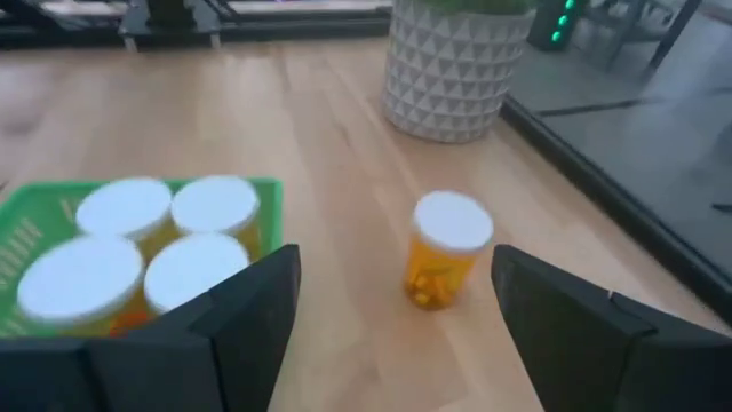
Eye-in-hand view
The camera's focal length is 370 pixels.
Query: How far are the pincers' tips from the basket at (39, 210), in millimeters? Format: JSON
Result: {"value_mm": 228}
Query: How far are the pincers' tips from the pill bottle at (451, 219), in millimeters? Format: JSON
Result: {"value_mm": 110}
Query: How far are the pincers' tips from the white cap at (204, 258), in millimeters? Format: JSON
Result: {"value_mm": 107}
